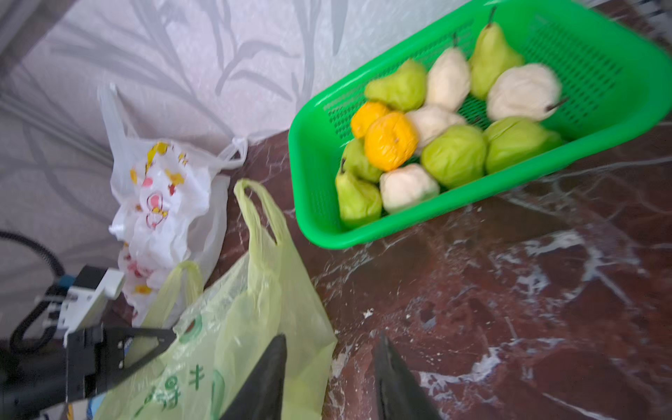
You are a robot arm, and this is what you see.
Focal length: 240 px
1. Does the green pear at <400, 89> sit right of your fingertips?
Yes
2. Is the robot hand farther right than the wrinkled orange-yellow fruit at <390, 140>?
No
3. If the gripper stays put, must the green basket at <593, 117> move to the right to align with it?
No
